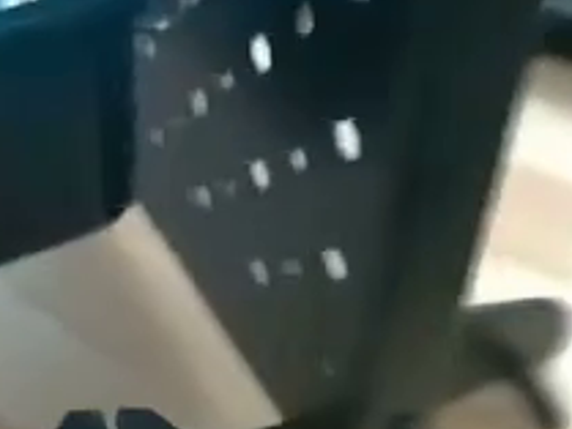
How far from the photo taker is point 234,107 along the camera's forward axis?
0.17 meters

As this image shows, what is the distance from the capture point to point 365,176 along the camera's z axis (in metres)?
0.14

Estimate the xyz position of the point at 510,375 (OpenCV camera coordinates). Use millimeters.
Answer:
(54, 41, 241)

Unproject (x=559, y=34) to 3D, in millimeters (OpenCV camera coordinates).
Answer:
(89, -60, 341)

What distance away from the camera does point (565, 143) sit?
31.0cm

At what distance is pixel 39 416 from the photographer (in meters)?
0.23

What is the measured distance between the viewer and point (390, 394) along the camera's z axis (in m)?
0.17

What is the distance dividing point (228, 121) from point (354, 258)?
0.04 meters

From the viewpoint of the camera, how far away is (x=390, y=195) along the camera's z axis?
0.13 metres

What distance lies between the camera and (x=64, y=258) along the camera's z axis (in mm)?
270

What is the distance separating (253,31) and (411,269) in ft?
0.15

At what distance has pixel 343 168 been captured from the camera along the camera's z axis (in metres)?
0.14

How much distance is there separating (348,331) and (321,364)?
0.055ft

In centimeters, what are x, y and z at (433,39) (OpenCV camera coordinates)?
(1.7, -2.1, 11.8)

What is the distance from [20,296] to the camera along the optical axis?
258mm

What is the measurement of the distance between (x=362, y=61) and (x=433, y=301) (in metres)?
0.04

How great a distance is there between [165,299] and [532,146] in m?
0.13
